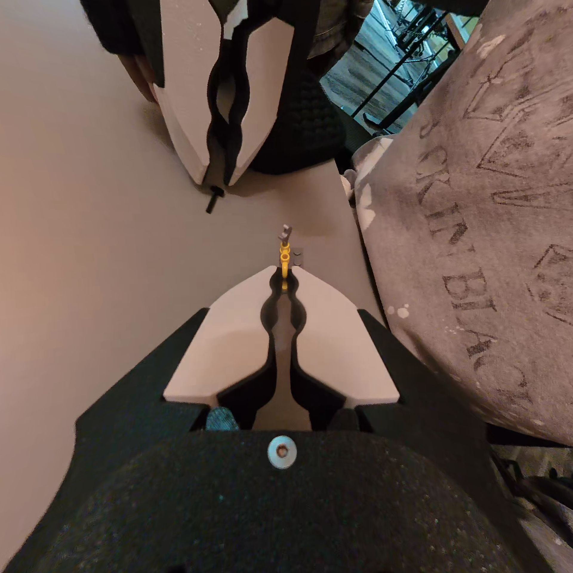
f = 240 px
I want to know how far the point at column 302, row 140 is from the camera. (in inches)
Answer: approx. 9.2 inches
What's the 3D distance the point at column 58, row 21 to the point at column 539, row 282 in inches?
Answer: approx. 14.3 inches
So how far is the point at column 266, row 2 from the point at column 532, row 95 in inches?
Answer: approx. 7.3 inches
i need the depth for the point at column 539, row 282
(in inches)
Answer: approx. 6.5 inches
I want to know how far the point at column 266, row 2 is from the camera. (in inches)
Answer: approx. 4.6 inches
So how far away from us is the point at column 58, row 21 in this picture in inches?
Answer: approx. 6.1 inches
